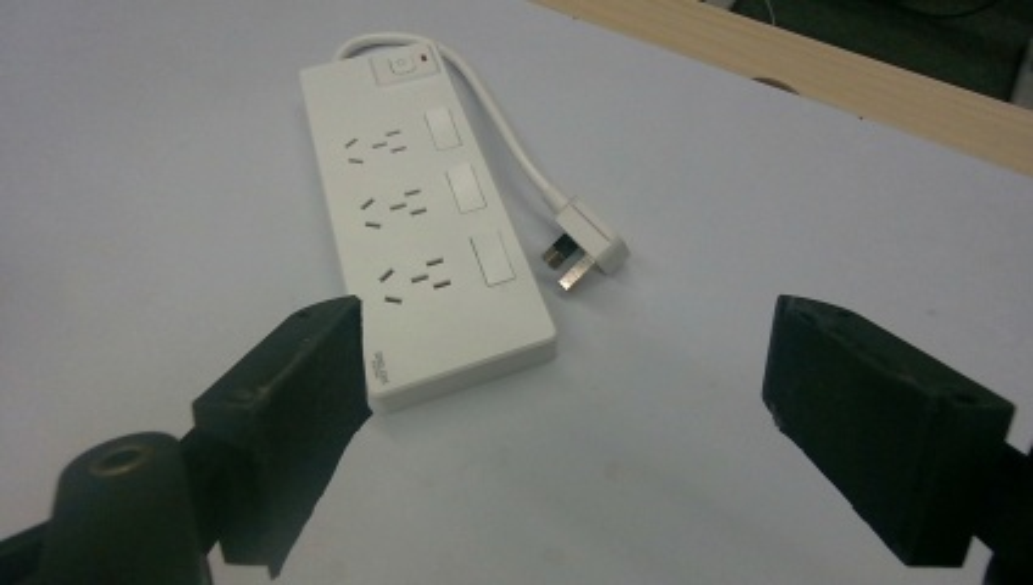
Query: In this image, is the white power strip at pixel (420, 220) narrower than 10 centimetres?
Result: yes
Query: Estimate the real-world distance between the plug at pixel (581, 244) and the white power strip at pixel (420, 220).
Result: 8.1 centimetres
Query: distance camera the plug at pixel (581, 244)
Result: 25.1 centimetres
